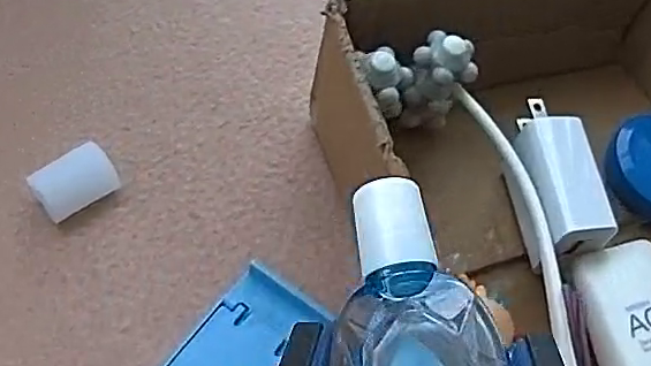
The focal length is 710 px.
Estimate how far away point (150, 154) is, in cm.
25.5
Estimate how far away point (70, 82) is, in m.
0.262
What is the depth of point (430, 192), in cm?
26.9
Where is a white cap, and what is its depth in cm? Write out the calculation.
Position in the image: (391, 213)
Opposite edges: (355, 231), (426, 218)
Size in the image = √((426 - 355)² + (231 - 218)²) = 72 px
Actual size ≈ 1.3 cm
Distance from the camera = focal length · actual size / size in the image = 710 · 1.3 / 72 = 12.8 cm
